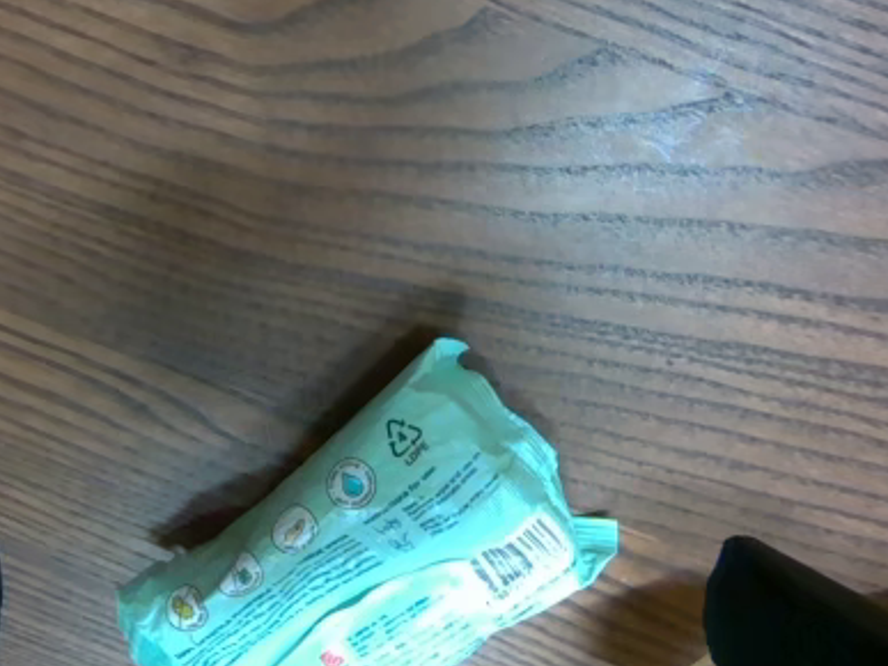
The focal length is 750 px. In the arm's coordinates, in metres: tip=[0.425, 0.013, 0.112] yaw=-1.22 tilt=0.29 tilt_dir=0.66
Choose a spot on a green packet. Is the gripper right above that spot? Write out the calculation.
Green packet: at (414, 543)
Spot straight below the gripper: (378, 352)
Gap right in the picture ≈ 0.011 m
Gap up in the picture ≈ -0.045 m
Picture right, in the arm's axes = (cos(yaw), sin(yaw)) = (cos(-1.22), sin(-1.22)) = (0.344, -0.939)
Picture up, in the arm's axes = (-sin(yaw), cos(yaw)) = (0.939, 0.344)
Move = gap right × picture right + gap up × picture up = 0.011 × (0.344, -0.939) + (-0.045) × (0.939, 0.344) = (-0.038, -0.026) m
Goal = tip + move = (0.425, 0.013) + (-0.038, -0.026) = (0.387, -0.013) m
Distance to move = √((-0.038)² + (-0.026)²) = 0.046 m
Lined up (within 0.02 m)? 0.046 ≥ 0.02, so no
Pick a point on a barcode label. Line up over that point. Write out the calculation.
Barcode label: at (531, 559)
Spot straight below the gripper: (378, 352)
Gap right in the picture ≈ 0.043 m
Gap up in the picture ≈ -0.050 m
Picture right, in the arm's axes = (cos(yaw), sin(yaw)) = (cos(-1.22), sin(-1.22)) = (0.344, -0.939)
Picture up, in the arm's axes = (-sin(yaw), cos(yaw)) = (0.939, 0.344)
Move = gap right × picture right + gap up × picture up = 0.043 × (0.344, -0.939) + (-0.050) × (0.939, 0.344) = (-0.032, -0.058) m
Goal = tip + move = (0.425, 0.013) + (-0.032, -0.058) = (0.393, -0.045) m
Distance to move = √((-0.032)² + (-0.058)²) = 0.066 m
Lined up to begin with (within 0.02 m)? 0.066 ≥ 0.02, so no
